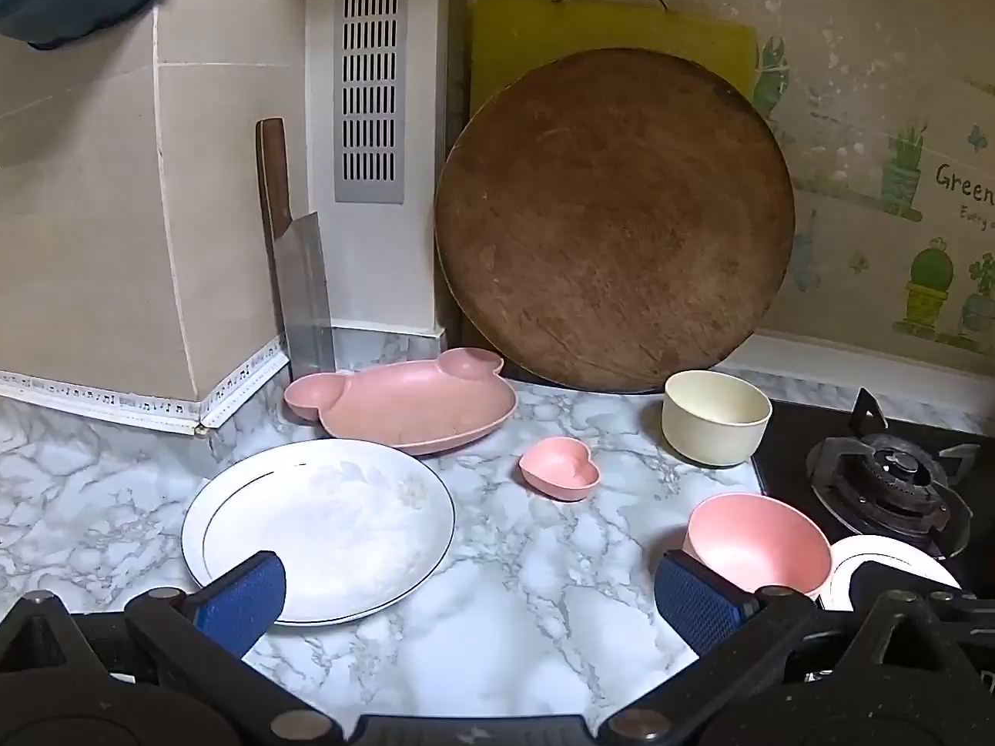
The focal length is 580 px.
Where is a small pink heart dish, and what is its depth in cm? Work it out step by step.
Position in the image: (556, 465)
Opposite edges: (530, 449), (595, 486)
Span in the image = sqrt((595 - 530)^2 + (486 - 449)^2) = 75 px
True span ≈ 6.6 cm
Distance = focal length * true span / span in the image = 580 * 6.6 / 75 = 51.0 cm
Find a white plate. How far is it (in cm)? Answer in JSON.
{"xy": [360, 521], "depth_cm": 44.4}
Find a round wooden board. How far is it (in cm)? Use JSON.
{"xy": [616, 201], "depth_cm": 52.5}
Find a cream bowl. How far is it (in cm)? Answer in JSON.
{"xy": [706, 423], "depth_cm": 49.6}
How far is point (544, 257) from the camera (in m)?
0.567
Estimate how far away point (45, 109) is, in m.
0.337
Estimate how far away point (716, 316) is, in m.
0.577
